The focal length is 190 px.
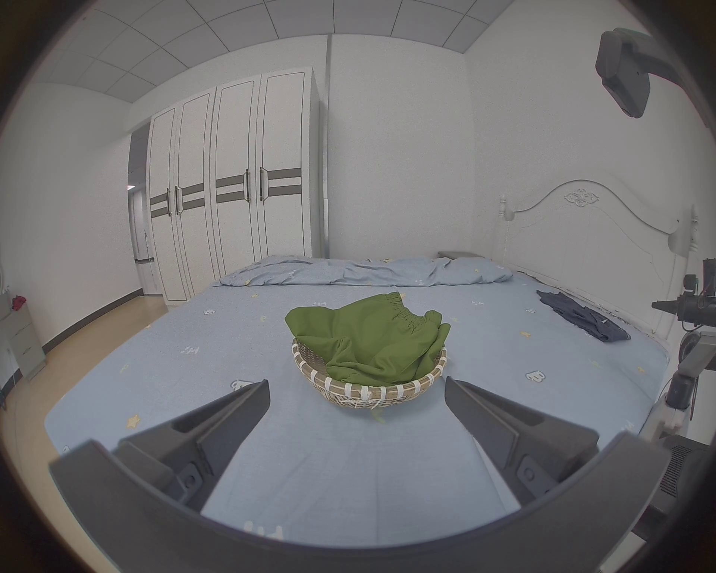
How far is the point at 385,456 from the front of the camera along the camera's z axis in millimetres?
206

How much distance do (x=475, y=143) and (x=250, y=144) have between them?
2135mm

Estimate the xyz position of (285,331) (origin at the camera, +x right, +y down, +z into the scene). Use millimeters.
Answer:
(-199, 123, 510)

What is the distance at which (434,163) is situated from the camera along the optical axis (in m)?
1.655

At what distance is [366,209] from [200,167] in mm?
1486

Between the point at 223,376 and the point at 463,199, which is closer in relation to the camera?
the point at 223,376

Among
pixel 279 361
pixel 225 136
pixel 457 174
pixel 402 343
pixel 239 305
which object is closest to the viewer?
pixel 402 343

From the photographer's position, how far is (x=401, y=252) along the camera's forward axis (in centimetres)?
192.9

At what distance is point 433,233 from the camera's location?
73.91 inches

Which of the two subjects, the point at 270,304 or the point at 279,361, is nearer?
the point at 279,361

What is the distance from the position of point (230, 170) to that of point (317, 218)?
2.631 feet

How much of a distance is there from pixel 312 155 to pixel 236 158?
569mm

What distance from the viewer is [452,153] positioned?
5.312 ft

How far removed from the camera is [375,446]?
22.2 centimetres

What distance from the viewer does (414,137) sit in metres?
1.561

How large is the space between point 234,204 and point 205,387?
1.377 metres

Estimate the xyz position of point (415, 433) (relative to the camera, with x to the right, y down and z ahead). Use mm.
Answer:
(86, 216, 238)

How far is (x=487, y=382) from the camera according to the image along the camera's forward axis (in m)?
0.316

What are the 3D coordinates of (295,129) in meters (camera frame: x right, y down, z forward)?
(-0.434, -1.098, 1.079)

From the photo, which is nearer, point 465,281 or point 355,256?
point 465,281

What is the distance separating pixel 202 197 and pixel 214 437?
178.4 cm

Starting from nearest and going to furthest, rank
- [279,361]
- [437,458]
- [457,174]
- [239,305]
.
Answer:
1. [437,458]
2. [279,361]
3. [239,305]
4. [457,174]

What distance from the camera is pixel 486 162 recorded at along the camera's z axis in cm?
145.5
